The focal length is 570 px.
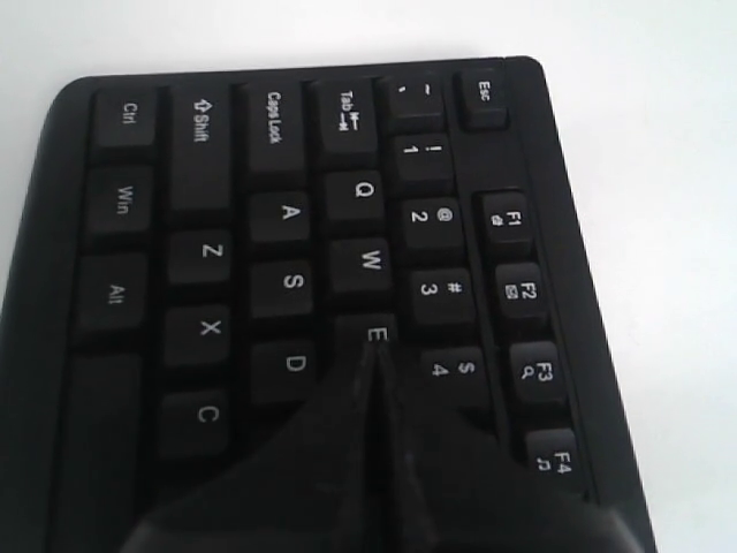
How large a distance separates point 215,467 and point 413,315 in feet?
0.177

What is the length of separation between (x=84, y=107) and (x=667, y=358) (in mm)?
171

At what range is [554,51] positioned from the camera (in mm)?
190

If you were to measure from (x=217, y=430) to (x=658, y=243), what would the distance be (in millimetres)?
132

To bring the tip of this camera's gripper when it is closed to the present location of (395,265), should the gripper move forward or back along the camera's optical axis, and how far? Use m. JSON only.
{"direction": "forward", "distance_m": 0.019}

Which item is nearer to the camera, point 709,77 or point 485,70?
point 485,70

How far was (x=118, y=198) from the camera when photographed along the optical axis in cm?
14.1

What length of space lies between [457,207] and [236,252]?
0.056 metres

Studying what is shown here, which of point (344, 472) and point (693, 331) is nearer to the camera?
point (344, 472)

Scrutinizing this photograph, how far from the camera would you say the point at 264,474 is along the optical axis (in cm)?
6.6

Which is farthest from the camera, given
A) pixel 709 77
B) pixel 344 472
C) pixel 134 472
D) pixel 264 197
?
pixel 709 77

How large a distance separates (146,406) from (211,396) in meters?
0.014

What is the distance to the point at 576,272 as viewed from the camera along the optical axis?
0.142 meters

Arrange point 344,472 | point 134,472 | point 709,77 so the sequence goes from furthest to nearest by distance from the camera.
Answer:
point 709,77 > point 134,472 > point 344,472

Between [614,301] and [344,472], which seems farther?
[614,301]

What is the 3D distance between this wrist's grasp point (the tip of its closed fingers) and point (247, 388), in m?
0.029

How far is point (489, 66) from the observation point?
0.162 metres

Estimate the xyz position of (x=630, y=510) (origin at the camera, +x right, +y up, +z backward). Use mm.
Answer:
(56, -55, -122)

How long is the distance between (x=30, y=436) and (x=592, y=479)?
122 millimetres

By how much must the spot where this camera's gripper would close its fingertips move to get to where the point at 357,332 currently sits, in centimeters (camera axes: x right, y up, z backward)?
(-0.4, 1.6, -1.1)

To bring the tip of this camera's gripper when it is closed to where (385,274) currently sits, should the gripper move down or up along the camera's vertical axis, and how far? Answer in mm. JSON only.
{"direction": "up", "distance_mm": 29}

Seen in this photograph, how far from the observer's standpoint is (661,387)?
0.500 feet

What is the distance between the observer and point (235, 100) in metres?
0.153

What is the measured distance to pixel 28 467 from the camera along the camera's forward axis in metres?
0.121

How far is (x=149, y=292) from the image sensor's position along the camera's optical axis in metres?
0.132

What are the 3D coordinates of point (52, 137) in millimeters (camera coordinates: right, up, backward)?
(-83, 31, -152)

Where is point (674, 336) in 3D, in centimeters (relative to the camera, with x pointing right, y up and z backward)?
(8.4, -2.3, -15.8)
